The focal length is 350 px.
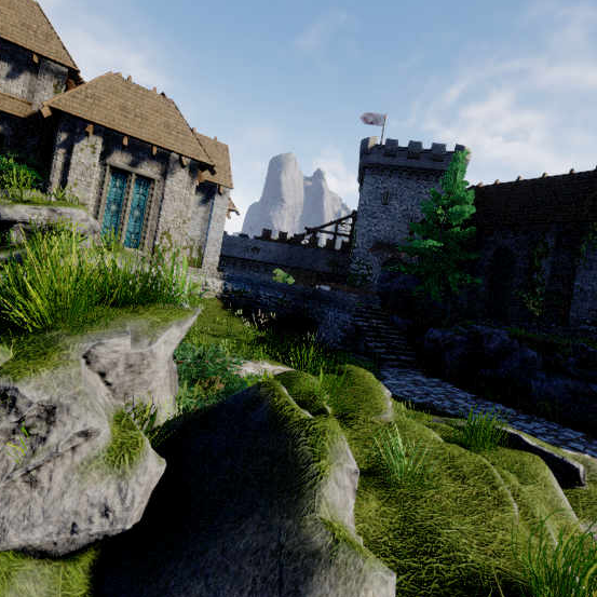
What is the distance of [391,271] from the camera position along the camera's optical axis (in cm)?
2177

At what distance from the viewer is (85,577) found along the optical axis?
254cm

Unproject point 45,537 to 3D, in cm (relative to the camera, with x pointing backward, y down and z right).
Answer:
(-229, 154, -164)

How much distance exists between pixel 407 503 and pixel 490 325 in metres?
11.7

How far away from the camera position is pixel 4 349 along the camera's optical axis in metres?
2.71

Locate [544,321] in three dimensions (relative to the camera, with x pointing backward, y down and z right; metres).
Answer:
(-17.64, 1.10, 12.40)

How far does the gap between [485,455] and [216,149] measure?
2187 centimetres

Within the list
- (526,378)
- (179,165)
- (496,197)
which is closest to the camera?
(526,378)

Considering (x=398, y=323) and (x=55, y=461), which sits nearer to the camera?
(x=55, y=461)

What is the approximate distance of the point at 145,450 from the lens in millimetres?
2807

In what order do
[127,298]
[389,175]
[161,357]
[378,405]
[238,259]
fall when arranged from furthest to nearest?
[238,259] → [389,175] → [378,405] → [127,298] → [161,357]

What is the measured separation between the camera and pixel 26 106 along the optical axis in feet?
50.1

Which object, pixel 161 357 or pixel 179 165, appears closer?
pixel 161 357

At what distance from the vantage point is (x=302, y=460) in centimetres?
253

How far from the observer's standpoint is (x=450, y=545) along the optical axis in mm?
3137

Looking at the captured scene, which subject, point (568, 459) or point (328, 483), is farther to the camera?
point (568, 459)

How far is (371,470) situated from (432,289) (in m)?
16.3

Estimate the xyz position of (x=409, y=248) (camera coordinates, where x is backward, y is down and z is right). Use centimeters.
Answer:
(-1969, -288, 634)

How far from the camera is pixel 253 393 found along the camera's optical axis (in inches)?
132

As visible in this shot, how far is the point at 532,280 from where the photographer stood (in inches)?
711

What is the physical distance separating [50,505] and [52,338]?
1349mm

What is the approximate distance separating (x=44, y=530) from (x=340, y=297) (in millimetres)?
14869

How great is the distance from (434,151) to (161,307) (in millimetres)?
39959
